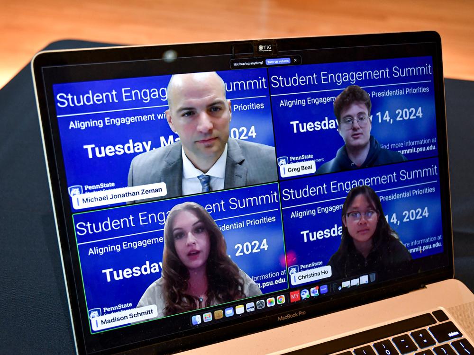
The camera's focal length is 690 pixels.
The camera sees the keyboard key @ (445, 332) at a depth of 0.578 m.
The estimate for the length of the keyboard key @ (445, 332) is 0.026 m.
